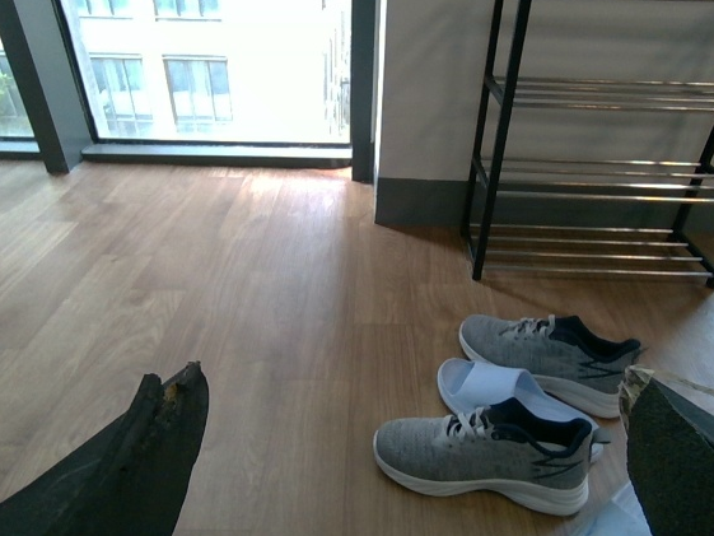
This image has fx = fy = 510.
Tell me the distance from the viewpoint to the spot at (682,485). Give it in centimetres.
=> approx. 8.0 centimetres
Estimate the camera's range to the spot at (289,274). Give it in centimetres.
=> approx. 101.5 centimetres
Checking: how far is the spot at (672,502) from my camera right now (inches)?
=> approx. 3.2 inches
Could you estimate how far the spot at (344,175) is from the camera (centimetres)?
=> approx. 145.2 centimetres
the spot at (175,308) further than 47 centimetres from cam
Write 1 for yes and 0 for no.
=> 1
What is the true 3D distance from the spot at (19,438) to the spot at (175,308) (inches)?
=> approx. 12.3 inches
